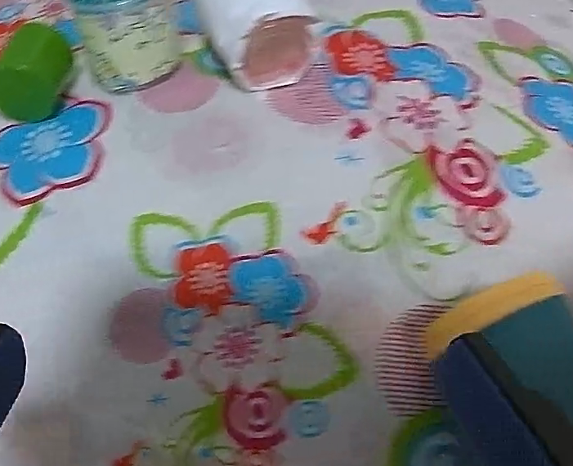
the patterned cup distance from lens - 10.8 inches.
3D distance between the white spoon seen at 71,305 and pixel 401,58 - White spoon not found.
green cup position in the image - 28,72
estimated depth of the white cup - 10.9 inches.
